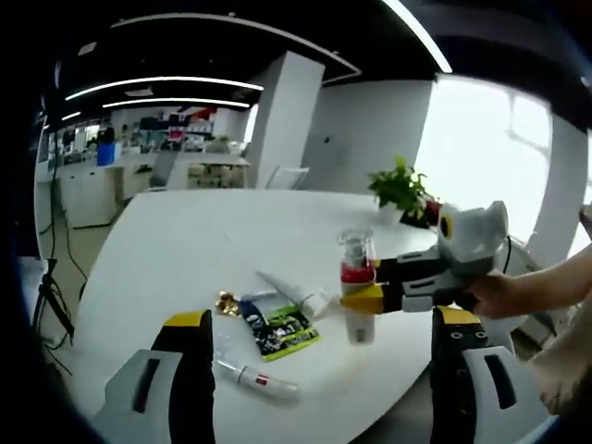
How far does the spot at (x=203, y=301) lie from the point of view of this shot in feet? Answer in a sentence.
The depth of the spot at (x=203, y=301) is 1.1 feet.

Of the two, the spot at (x=289, y=142) and the spot at (x=232, y=115), which is closest to the camera? Answer in a sentence.
Looking at the spot at (x=289, y=142) and the spot at (x=232, y=115), the camera sits closer to the spot at (x=289, y=142).

Is the spot at (x=195, y=192) or the spot at (x=325, y=117) the nearer one? Answer in a sentence.
Between the spot at (x=195, y=192) and the spot at (x=325, y=117), the lens is nearest to the spot at (x=195, y=192).

Which lies at a shorter distance from the camera: the spot at (x=193, y=170) or the spot at (x=301, y=74)? Answer in a sentence.
Between the spot at (x=193, y=170) and the spot at (x=301, y=74), the lens is nearest to the spot at (x=301, y=74).

For the log: distance between the spot at (x=325, y=117) and the spot at (x=203, y=301) in feet? Answer in a sentence.
Between the spot at (x=325, y=117) and the spot at (x=203, y=301), the distance is 11.8 feet.

What distance separates the spot at (x=232, y=115) from the spot at (x=195, y=192) in feet? Answer in a sentence.
The spot at (x=232, y=115) and the spot at (x=195, y=192) are 18.6 feet apart.

